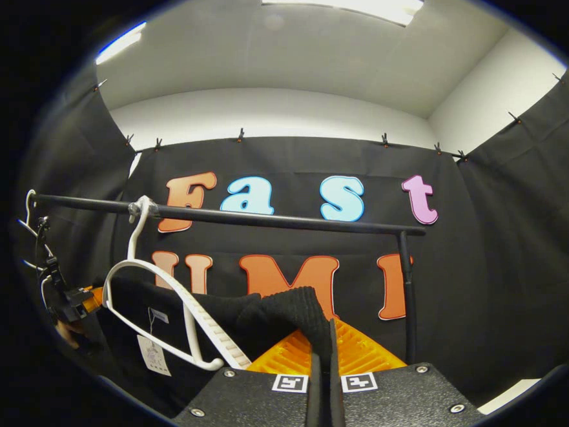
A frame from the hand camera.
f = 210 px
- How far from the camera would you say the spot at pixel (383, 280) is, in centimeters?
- It's about 68.5 centimeters away.
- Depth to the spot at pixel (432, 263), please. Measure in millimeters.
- Roughly 676 millimeters.
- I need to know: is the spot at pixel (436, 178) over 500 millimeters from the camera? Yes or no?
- Yes.
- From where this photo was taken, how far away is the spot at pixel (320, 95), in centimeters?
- Looks like 182.2 centimeters.
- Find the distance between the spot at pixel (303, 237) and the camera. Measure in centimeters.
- About 79.4 centimeters.
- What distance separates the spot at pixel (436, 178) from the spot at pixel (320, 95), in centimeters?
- Just about 159.7 centimeters.
